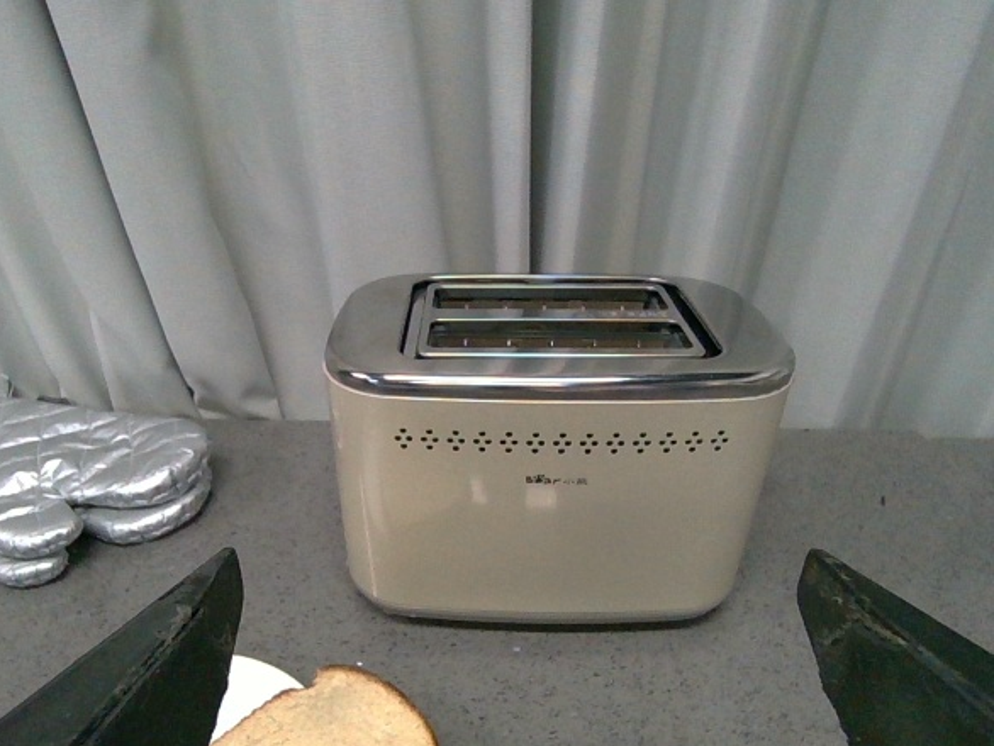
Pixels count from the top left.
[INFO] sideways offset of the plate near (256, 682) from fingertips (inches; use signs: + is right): -4.5
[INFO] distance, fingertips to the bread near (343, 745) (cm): 26.9
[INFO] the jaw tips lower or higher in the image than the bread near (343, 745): higher
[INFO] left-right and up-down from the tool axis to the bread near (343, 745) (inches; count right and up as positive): -2.4, -9.1
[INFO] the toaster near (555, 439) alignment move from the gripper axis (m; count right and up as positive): 0.043, -0.110
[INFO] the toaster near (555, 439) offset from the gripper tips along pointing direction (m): 0.210
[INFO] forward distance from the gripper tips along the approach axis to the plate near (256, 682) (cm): 16.8
